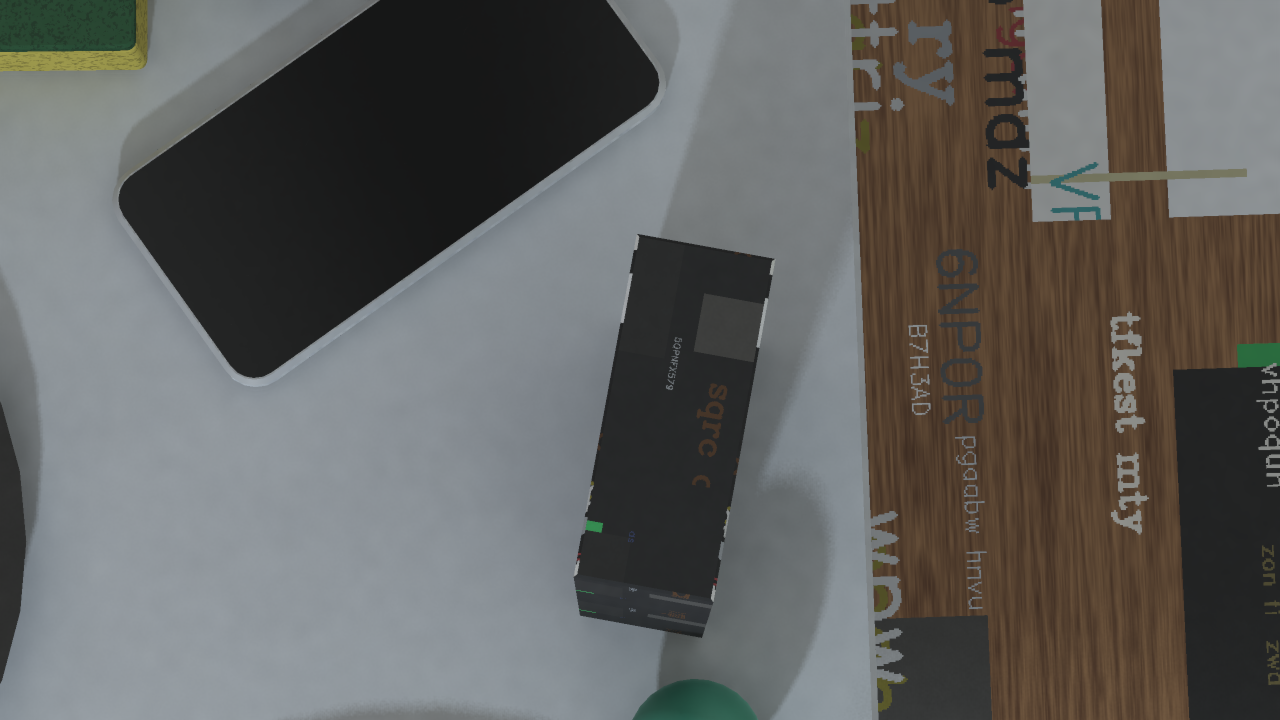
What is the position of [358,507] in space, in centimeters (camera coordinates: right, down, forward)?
(-8.3, 4.3, 137.9)

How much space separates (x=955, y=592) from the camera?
2.078 m

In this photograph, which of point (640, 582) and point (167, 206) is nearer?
point (640, 582)

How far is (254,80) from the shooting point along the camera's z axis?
1.393 metres

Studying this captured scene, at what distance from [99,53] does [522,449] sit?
0.555 feet

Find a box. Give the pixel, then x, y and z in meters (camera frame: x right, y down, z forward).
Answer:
(671, 435), at (0.008, 0.019, 1.203)

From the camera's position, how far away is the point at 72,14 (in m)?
1.355

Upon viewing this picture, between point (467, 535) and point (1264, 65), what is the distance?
0.818m

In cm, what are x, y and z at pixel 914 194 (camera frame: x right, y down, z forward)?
(12.3, -7.4, 209.7)

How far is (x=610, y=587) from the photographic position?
47.87 inches

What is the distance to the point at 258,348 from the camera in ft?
4.514

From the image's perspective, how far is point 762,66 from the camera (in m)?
1.394

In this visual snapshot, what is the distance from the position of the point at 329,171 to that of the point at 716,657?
0.599 feet

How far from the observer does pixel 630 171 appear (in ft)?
4.562

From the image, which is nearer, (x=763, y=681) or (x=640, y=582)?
(x=640, y=582)

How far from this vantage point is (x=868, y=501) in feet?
4.532

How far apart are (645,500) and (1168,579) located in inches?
35.81
